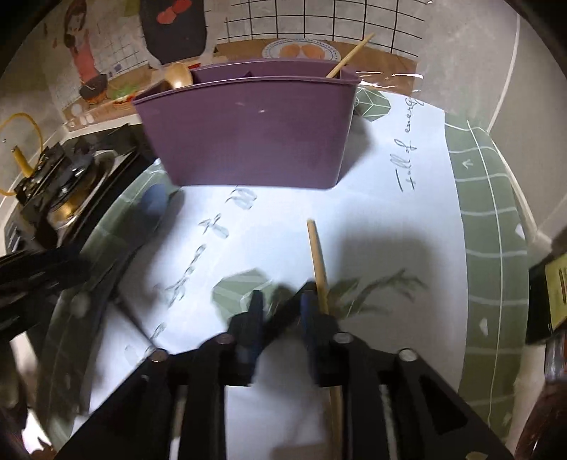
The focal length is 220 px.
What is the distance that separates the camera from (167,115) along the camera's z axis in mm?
138

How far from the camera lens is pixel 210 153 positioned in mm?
172

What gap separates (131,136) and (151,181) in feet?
0.34

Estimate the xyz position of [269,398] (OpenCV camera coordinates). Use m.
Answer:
(-0.008, 0.099, 0.111)

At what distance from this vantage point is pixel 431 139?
218 millimetres

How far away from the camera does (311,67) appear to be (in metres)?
0.15

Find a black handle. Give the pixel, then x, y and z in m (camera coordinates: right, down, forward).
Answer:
(289, 315), at (0.005, 0.050, 0.141)

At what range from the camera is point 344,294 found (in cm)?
14.7

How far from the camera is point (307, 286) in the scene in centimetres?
15.1

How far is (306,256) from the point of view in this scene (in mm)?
164

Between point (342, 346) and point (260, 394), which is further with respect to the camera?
point (260, 394)

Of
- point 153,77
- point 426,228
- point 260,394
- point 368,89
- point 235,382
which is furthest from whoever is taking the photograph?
point 153,77

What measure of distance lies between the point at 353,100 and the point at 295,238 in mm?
115

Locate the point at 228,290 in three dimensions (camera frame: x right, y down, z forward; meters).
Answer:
(-0.039, 0.036, 0.152)

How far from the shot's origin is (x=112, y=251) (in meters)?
0.17

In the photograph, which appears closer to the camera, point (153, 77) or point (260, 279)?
point (260, 279)

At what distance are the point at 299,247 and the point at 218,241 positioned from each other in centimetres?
6.6

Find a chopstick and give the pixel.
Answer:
(349,57)

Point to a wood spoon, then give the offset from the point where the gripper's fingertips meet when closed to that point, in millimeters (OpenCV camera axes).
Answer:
[177,75], offset (-106, -202, 23)

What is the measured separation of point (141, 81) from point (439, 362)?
0.66 metres
